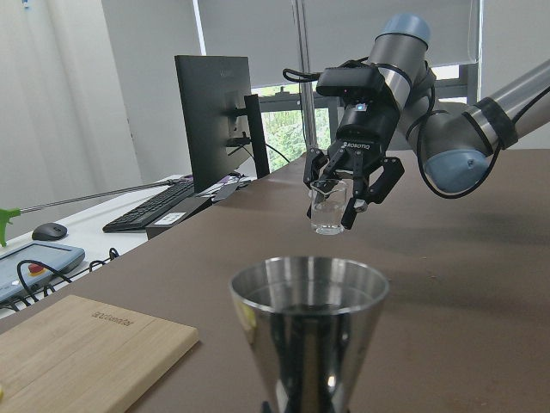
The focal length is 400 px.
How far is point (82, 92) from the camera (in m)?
2.33
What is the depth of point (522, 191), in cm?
80.2
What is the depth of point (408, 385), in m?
0.37
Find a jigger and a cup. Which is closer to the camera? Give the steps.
Jigger: pixel (285, 326), depth: about 12.9 cm
Cup: pixel (329, 200), depth: about 50.5 cm
Compare the depths: 12.9 < 50.5
Answer: jigger
